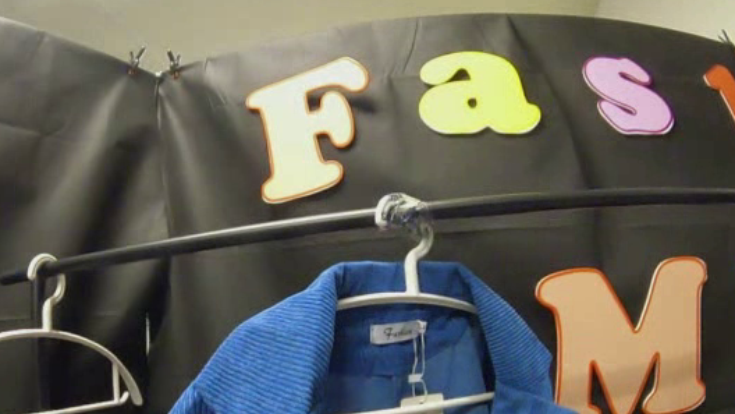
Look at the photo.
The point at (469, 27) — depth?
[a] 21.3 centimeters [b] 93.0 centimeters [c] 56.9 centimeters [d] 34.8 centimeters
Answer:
[b]
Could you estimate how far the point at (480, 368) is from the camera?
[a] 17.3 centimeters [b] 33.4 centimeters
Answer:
[b]
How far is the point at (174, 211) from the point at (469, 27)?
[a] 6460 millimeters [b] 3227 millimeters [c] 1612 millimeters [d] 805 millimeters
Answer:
[d]
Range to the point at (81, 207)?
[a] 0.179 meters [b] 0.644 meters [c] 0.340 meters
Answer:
[b]
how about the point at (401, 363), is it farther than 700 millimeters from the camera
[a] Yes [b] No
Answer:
[b]
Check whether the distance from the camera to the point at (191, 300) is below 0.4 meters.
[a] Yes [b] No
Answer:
[b]
